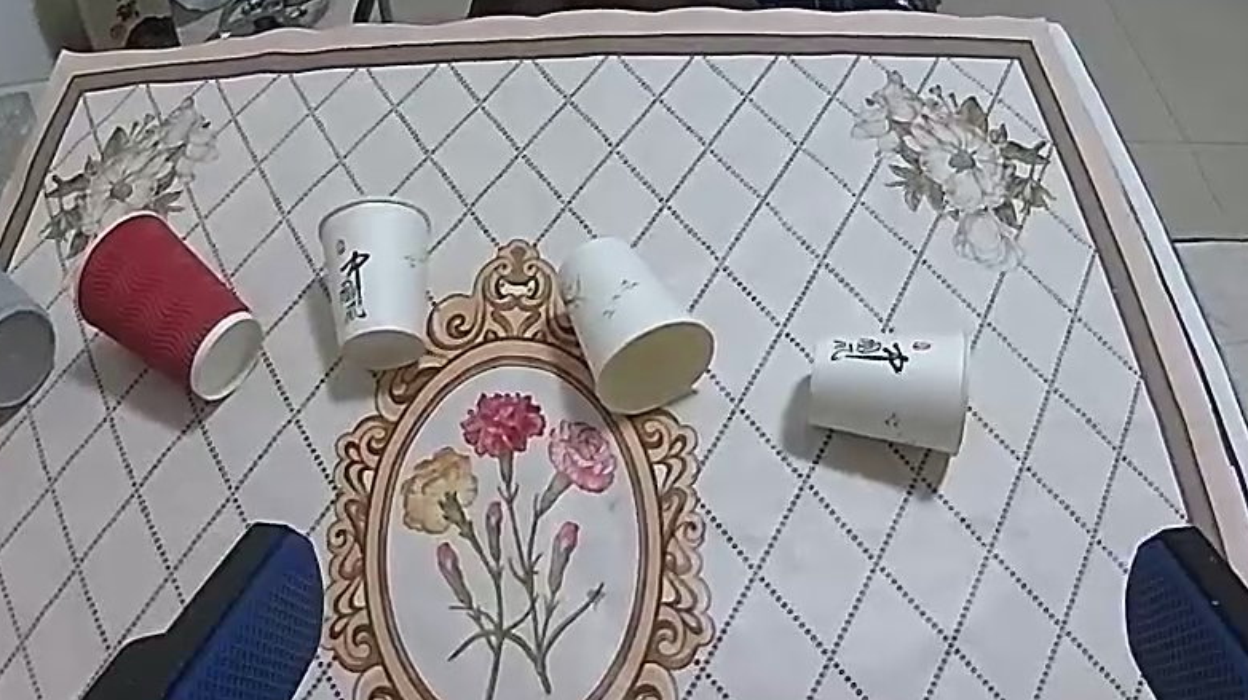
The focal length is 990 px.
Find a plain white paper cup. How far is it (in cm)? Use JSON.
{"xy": [645, 348], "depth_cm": 54.0}
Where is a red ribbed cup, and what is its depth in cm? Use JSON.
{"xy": [149, 289], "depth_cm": 52.2}
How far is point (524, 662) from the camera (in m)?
0.481
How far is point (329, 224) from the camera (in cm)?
57.7
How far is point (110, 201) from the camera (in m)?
0.653
